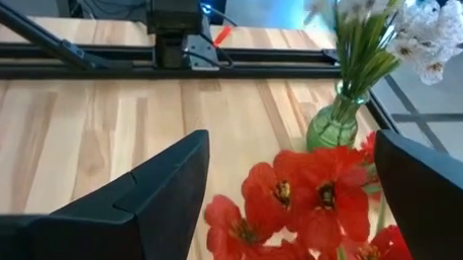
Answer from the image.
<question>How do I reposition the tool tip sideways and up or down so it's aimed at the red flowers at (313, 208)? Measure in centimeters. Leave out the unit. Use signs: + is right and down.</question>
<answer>+0.5, +2.1</answer>
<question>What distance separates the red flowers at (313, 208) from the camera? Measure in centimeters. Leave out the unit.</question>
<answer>11.3</answer>
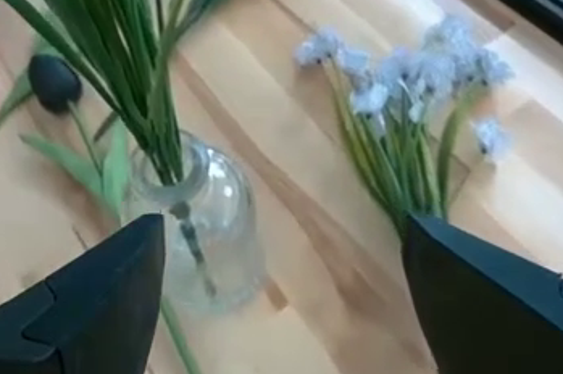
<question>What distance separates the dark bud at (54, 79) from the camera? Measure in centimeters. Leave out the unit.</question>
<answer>37.7</answer>
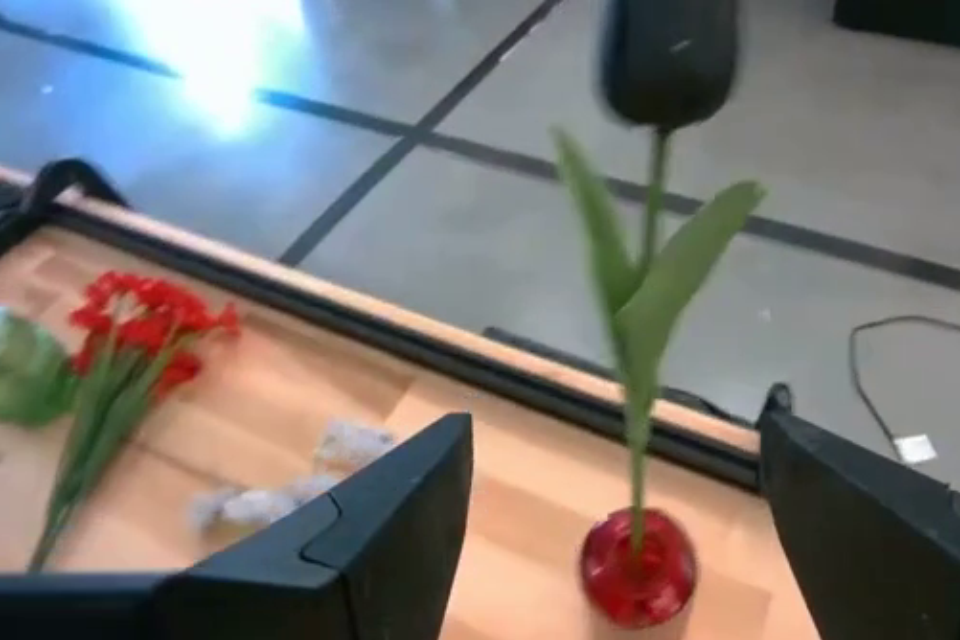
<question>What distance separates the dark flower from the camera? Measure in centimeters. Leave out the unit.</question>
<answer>13.8</answer>
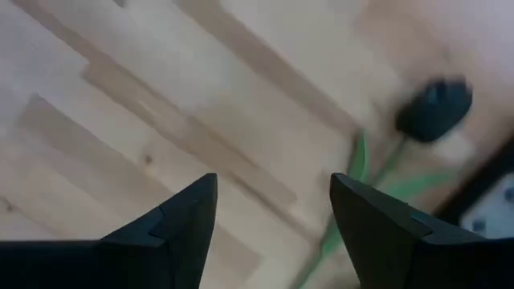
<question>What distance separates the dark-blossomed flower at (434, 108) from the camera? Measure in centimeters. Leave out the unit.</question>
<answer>16.4</answer>
